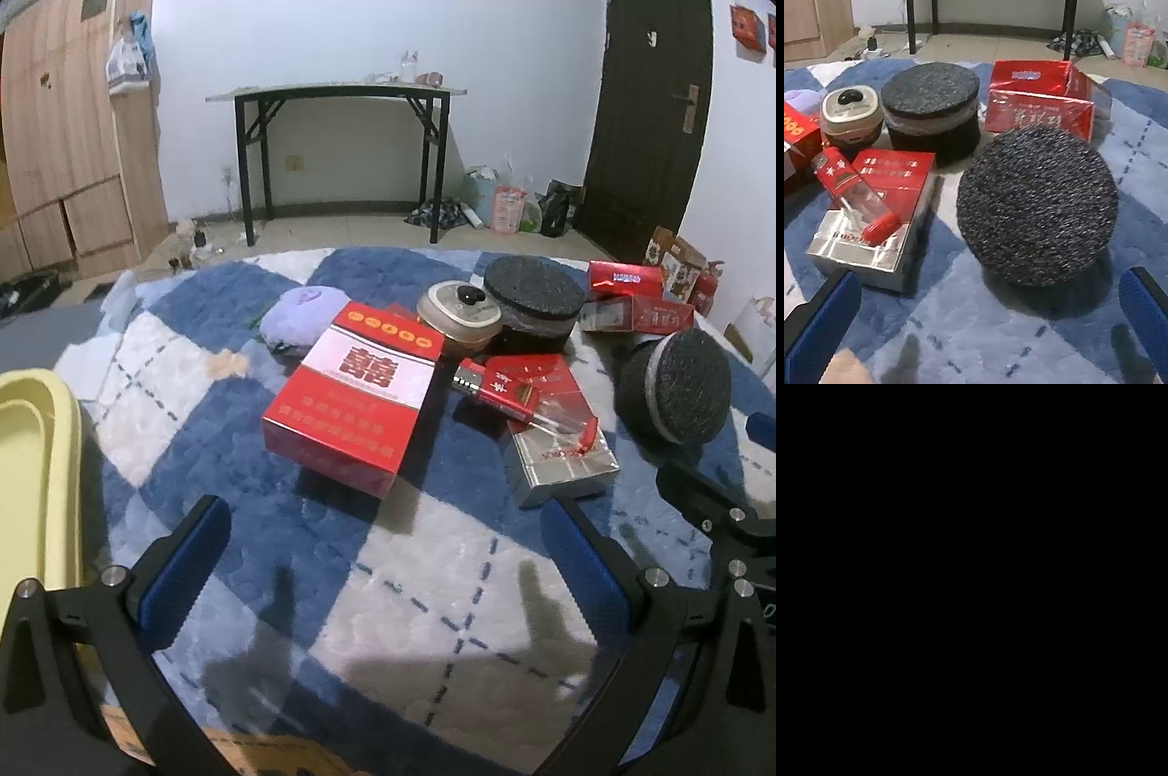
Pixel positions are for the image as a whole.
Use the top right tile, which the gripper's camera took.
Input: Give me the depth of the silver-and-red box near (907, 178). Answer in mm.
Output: 201 mm
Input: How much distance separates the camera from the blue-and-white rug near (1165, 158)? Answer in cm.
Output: 23.7 cm
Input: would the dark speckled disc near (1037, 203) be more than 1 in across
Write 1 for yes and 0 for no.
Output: 1
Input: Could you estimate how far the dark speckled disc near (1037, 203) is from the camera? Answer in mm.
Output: 136 mm
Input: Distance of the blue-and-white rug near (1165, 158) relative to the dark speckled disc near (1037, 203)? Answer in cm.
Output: 16.4 cm
